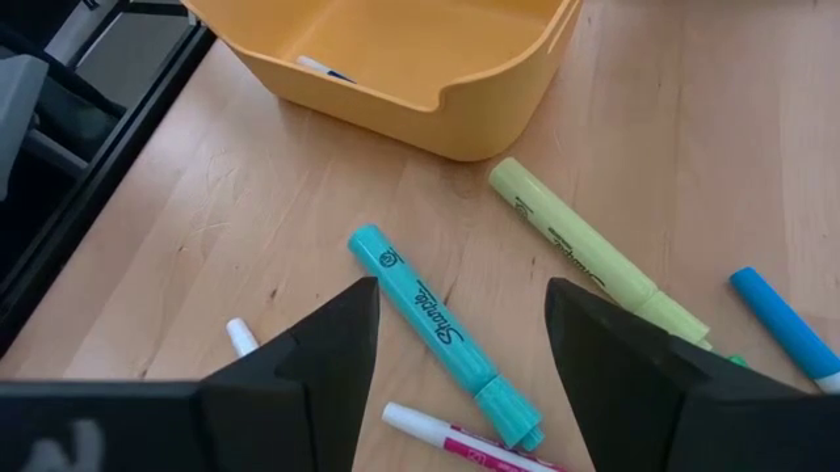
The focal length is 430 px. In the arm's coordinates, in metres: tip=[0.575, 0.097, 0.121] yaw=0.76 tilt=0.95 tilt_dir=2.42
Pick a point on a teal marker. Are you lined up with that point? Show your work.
Teal marker: pixel (512, 413)
Where the gripper would land if it went straight down: (467, 388)
Offset right in the image ≈ 0.017 m
Offset up in the image ≈ -0.011 m
Image right, in the arm's axes = (cos(yaw), sin(yaw)) = (cos(0.76), sin(0.76)) = (0.725, 0.689)
Image up, in the arm's axes = (-sin(yaw), cos(yaw)) = (-0.689, 0.725)
Move = offset right × image right + offset up × image up = 0.017 × (0.725, 0.689) + (-0.011) × (-0.689, 0.725) = (0.020, 0.004) m
New position = tip + move = (0.575, 0.097) + (0.020, 0.004) = (0.595, 0.101) m
Length of the move = √(0.020² + 0.004²) = 0.02040 m
Lined up (within 0.02 m)? 0.02040 ≥ 0.02, so no
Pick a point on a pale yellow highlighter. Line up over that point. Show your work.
Pale yellow highlighter: pixel (596, 257)
Where the gripper would land if it went straight down: (467, 388)
Offset right in the image ≈ 0.061 m
Offset up in the image ≈ 0.052 m
Image right, in the arm's axes = (cos(yaw), sin(yaw)) = (cos(0.76), sin(0.76)) = (0.725, 0.689)
Image up, in the arm's axes = (-sin(yaw), cos(yaw)) = (-0.689, 0.725)
Move = offset right × image right + offset up × image up = 0.061 × (0.725, 0.689) + 0.052 × (-0.689, 0.725) = (0.008, 0.080) m
New position = tip + move = (0.575, 0.097) + (0.008, 0.080) = (0.583, 0.177) m
Length of the move = √(0.008² + 0.080²) = 0.080 m
Already lined up (within 0.02 m)? 0.080 ≥ 0.02, so no
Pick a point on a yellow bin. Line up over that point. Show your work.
Yellow bin: pixel (450, 60)
Where the gripper would land if it went straight down: (467, 388)
Offset right in the image ≈ 0.001 m
Offset up in the image ≈ 0.199 m
Image right, in the arm's axes = (cos(yaw), sin(yaw)) = (cos(0.76), sin(0.76)) = (0.725, 0.689)
Image up, in the arm's axes = (-sin(yaw), cos(yaw)) = (-0.689, 0.725)
Move = offset right × image right + offset up × image up = 0.001 × (0.725, 0.689) + 0.199 × (-0.689, 0.725) = (-0.136, 0.145) m
New position = tip + move = (0.575, 0.097) + (-0.136, 0.145) = (0.439, 0.242) m
Length of the move = √((-0.136)² + 0.145²) = 0.199 m
Already lined up (within 0.02 m)? 0.199 ≥ 0.02, so no
